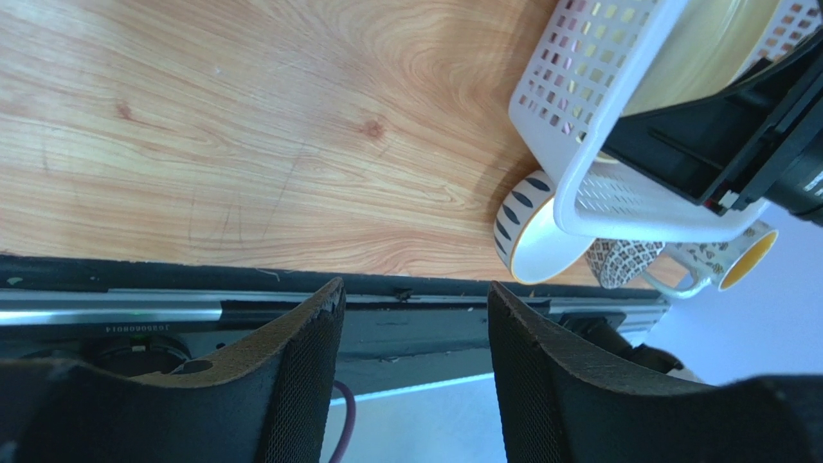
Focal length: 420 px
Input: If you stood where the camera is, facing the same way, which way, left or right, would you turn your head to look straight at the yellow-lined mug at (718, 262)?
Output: right
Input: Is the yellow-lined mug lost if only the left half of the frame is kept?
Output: yes
